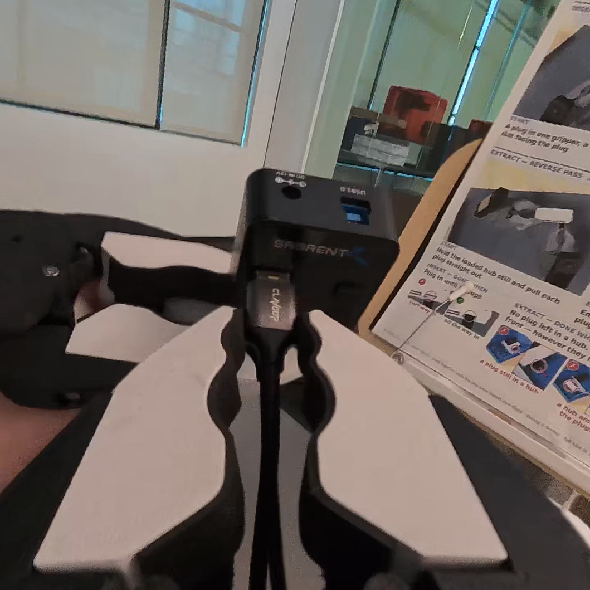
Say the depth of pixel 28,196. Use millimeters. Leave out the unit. 2584
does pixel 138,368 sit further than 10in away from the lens nope
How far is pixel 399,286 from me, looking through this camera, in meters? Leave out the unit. 0.456
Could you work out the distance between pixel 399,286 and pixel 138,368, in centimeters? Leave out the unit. 38.3
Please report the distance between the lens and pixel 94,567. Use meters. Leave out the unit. 0.058
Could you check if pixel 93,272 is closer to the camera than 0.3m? yep
